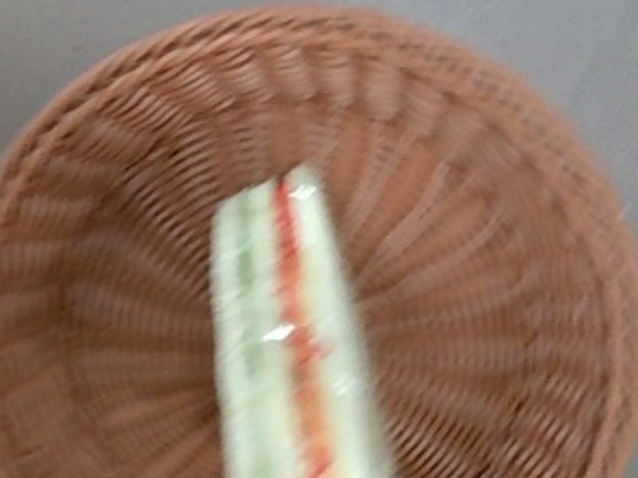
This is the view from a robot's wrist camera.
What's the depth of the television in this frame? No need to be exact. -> No television in view.
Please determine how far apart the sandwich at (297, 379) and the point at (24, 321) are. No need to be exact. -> 148mm.
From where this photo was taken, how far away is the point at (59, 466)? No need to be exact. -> 386mm.
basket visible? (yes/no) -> Yes.
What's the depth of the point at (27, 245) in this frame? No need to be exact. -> 362mm.
